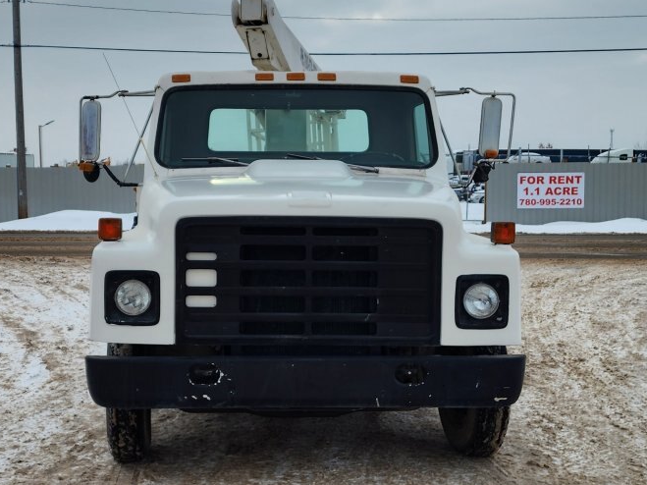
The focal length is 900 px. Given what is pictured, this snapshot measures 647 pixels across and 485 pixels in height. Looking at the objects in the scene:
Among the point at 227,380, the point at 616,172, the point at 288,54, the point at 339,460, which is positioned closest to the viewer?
the point at 227,380

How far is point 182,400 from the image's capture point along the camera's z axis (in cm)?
442

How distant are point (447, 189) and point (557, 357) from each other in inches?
154

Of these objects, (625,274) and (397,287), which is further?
(625,274)

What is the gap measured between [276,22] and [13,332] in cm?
438

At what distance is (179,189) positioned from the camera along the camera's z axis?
5.03 meters

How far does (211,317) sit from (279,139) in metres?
1.69

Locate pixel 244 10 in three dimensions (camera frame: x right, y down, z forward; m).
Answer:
(-0.75, -2.22, 8.58)

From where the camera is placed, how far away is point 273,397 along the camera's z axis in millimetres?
4439

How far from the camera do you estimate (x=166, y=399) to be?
4.41m

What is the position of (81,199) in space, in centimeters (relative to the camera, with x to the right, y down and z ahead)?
(-846, -150, 3118)

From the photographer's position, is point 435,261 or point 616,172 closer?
point 435,261

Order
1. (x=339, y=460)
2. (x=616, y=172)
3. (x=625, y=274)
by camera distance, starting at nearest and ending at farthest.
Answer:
(x=339, y=460) → (x=625, y=274) → (x=616, y=172)

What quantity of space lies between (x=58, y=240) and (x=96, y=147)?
53.3ft

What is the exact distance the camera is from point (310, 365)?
14.6 feet

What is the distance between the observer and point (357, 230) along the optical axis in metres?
4.58

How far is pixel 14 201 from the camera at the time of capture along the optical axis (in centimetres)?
3105

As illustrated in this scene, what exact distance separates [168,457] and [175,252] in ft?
4.86

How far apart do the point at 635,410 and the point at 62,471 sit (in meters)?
4.10

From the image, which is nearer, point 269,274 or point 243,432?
point 269,274

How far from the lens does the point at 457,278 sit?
4588 millimetres

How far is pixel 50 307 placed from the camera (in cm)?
1138

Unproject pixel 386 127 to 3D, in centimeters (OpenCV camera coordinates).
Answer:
(41, -76, 597)
